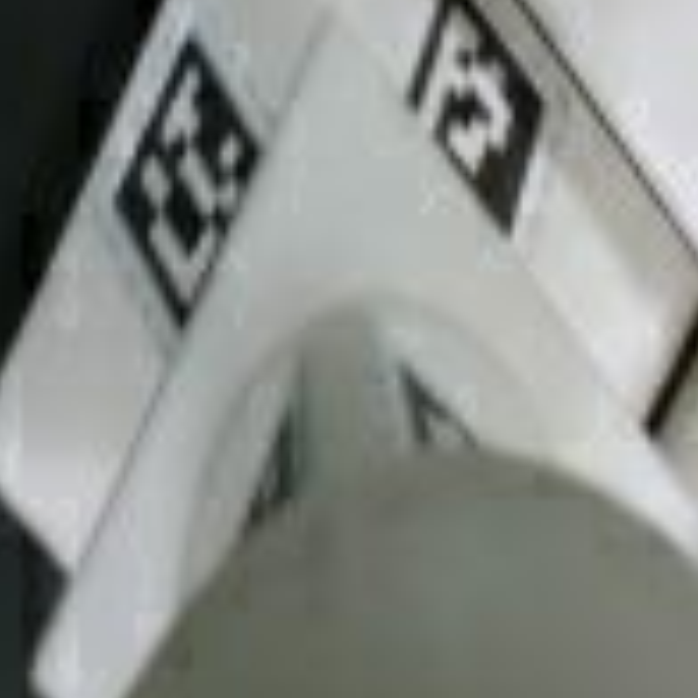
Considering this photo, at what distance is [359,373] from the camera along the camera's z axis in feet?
0.356

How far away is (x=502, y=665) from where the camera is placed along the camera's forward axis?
0.065 meters

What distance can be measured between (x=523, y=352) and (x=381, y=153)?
22mm

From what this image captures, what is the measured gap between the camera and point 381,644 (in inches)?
2.62

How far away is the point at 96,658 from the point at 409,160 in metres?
0.049

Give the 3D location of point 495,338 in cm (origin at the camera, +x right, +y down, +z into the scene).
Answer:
(1.7, -0.1, 13.1)

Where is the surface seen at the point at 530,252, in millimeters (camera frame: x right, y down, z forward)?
(29, -9, 179)

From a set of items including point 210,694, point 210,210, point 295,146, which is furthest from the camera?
point 210,210

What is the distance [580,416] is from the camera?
0.132 meters

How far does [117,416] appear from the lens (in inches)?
6.79

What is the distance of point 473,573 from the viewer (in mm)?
69

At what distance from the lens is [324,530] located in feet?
0.240

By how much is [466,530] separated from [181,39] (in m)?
0.112

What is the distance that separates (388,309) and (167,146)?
0.189 feet

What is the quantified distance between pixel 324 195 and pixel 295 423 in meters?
0.024

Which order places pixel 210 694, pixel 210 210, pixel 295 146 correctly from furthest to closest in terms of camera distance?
pixel 210 210 → pixel 295 146 → pixel 210 694

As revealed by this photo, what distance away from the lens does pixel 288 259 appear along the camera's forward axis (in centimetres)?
12.8

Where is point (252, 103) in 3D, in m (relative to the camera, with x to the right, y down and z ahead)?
(-0.014, -0.021, 0.167)

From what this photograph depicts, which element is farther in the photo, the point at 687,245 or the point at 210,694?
the point at 687,245

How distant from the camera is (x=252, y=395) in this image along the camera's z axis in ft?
0.418

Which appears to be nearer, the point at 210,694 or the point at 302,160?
the point at 210,694
